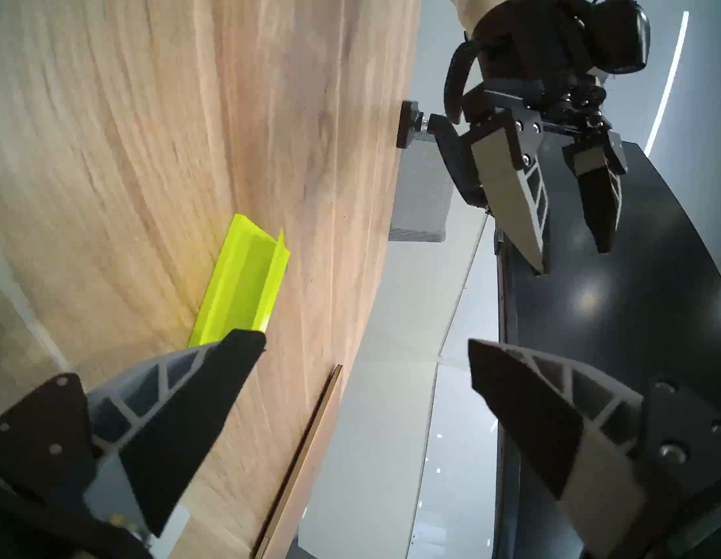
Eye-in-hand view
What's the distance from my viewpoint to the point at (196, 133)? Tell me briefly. The depth is 12 centimetres.
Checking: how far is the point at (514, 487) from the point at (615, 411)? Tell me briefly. Approximately 25 centimetres.
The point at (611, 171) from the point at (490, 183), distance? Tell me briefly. It comes to 12 centimetres.
